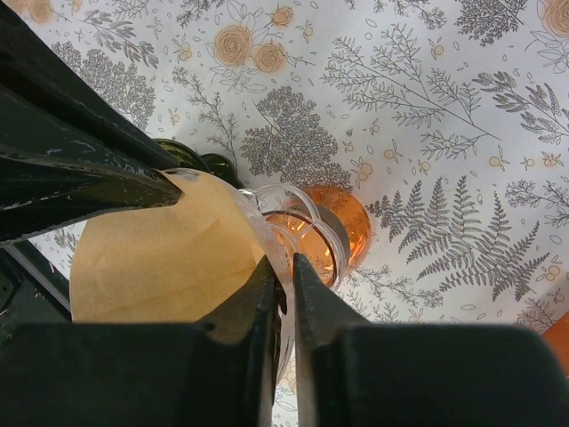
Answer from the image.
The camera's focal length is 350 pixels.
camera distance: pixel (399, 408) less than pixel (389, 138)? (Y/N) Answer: Y.
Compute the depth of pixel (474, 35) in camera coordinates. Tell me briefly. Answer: Its depth is about 29.1 cm.
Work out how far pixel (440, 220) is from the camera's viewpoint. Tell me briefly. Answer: It's about 31.3 cm away.
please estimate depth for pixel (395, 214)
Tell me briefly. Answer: 32.2 cm.
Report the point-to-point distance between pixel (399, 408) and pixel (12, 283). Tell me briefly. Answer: Approximately 54.8 cm.
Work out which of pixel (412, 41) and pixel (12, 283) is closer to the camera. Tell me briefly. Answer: Going with pixel (412, 41).
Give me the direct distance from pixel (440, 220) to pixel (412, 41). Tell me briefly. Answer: Looks like 16.0 cm.
